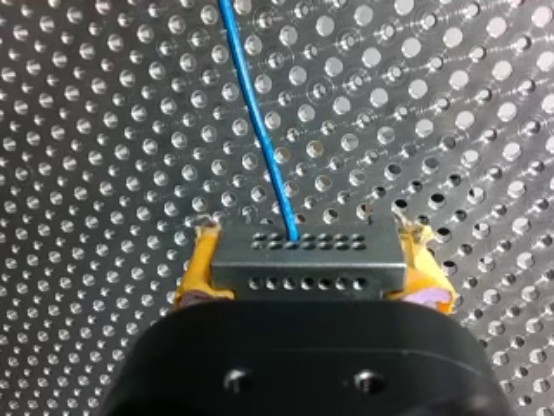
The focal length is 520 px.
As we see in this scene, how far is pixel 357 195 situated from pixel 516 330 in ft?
0.391

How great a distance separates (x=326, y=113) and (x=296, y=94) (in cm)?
1.9

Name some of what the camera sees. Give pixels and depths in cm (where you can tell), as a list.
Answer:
- blue cable (257,122)
- grey connector (303,250): 11.5 cm

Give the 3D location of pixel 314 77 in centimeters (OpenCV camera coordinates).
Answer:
(2.0, -6.9, 27.5)

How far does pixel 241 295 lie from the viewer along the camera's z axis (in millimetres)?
118

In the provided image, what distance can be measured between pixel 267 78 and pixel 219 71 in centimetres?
2.8

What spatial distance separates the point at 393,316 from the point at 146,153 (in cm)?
26.2

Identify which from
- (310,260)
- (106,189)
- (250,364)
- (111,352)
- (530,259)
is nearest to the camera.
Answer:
(250,364)

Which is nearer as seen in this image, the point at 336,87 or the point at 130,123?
the point at 336,87

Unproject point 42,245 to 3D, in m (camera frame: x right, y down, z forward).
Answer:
(-0.164, 0.026, 0.375)

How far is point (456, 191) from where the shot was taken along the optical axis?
272 mm

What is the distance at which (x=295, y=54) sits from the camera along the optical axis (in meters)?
0.274

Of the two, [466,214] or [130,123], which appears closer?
[466,214]

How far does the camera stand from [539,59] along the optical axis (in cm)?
24.0

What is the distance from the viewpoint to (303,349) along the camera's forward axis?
0.255 ft

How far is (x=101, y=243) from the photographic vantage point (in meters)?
0.355

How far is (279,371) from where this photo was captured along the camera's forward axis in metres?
0.074

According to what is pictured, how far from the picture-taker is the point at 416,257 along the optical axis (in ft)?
0.394
